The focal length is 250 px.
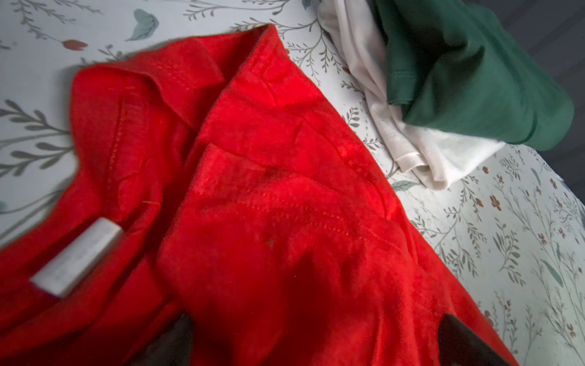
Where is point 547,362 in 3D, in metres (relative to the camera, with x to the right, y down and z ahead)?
(0.205, 0.134, 0.181)

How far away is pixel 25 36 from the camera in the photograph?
0.418ft

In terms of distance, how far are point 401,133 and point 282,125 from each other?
111mm

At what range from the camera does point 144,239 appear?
106 millimetres

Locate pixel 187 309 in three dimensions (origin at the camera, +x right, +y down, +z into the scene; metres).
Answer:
(-0.039, 0.044, 0.096)

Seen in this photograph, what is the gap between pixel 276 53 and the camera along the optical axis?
0.169 m

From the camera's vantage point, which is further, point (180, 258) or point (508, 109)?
point (508, 109)

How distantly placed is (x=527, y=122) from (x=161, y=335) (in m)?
0.278

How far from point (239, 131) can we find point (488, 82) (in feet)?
0.540

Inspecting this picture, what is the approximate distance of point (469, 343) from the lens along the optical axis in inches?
2.82

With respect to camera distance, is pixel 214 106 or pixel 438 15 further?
pixel 438 15

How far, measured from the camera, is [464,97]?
16.2 cm

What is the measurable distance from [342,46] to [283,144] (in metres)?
0.137

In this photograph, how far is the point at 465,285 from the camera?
7.02 inches

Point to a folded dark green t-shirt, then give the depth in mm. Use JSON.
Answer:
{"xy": [469, 79], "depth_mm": 155}

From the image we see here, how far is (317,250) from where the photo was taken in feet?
0.381

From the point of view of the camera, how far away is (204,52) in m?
0.145

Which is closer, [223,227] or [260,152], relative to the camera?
[223,227]
